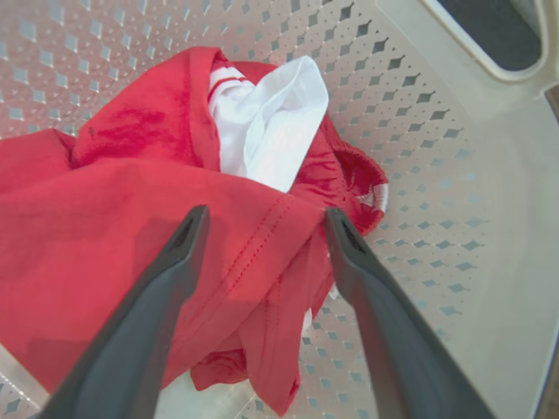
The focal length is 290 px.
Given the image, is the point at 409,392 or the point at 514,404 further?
the point at 514,404

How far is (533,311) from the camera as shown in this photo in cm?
12.4

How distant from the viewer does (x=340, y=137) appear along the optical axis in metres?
0.214

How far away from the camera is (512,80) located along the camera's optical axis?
0.132m

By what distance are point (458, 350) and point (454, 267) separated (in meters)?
0.045

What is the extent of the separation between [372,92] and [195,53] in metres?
0.108

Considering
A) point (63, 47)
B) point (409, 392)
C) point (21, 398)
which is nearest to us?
point (409, 392)

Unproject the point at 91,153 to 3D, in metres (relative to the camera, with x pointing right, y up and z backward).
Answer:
(-0.091, 0.027, -0.131)

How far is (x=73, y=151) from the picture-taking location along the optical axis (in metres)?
0.130

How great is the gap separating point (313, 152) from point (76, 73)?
0.118 meters

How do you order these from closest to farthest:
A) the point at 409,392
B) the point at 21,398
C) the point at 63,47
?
the point at 409,392
the point at 63,47
the point at 21,398

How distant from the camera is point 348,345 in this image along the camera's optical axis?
190mm

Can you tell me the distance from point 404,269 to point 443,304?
0.119 feet

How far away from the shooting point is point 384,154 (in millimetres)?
202

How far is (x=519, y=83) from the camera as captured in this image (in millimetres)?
131

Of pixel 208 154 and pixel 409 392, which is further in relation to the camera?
pixel 208 154

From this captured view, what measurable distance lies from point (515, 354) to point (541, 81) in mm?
117

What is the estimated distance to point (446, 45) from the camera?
0.450 feet

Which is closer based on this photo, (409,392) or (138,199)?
(409,392)

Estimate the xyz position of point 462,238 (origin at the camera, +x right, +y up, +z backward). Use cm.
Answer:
(10.5, -1.7, -17.1)

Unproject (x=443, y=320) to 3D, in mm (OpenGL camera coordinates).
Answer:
(85, -57, -153)

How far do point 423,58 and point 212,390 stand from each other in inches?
9.59

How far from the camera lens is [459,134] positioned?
0.532 ft
